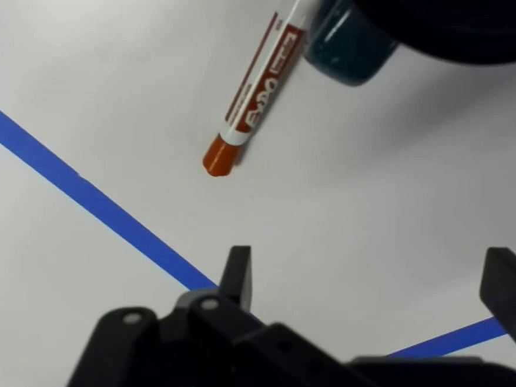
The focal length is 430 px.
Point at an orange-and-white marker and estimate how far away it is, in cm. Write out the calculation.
Pixel: (288, 28)
Endpoints: (244, 77), (275, 92)
Size in pixels = sqrt((275 - 244)**2 + (92 - 77)**2) = 34 px
True size ~ 1.8 cm
Depth = focal length * true size / size in pixels = 430 * 1.8 / 34 = 22.8 cm
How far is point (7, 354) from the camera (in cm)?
45.5
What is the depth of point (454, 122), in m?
0.239
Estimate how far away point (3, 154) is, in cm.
29.4
